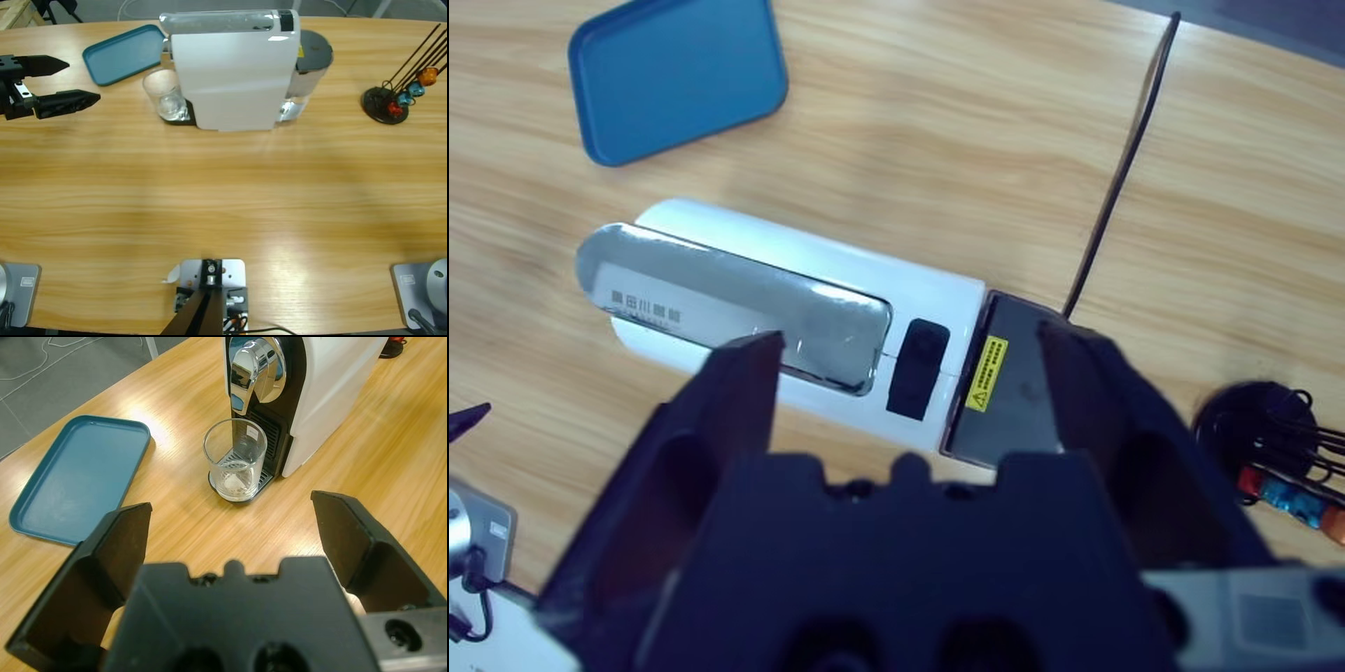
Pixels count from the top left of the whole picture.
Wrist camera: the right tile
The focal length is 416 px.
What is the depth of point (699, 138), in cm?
44.2
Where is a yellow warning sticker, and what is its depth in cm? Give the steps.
Pixel: (984, 380)
Opposite edges: (974, 409), (999, 338)
Size in pixels = √((999 − 974)² + (409 − 338)²) = 75 px
Real size ≈ 4.5 cm
Distance from the camera = focal length × real size / size in pixels = 416 × 4.5 / 75 = 25.0 cm
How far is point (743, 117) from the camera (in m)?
0.43
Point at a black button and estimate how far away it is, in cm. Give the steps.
Pixel: (918, 367)
Opposite edges: (901, 414), (931, 323)
Size in pixels = √((931 − 901)² + (414 − 323)²) = 96 px
Real size ≈ 4.8 cm
Distance from the camera = focal length × real size / size in pixels = 416 × 4.8 / 96 = 20.8 cm
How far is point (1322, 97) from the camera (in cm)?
36.5
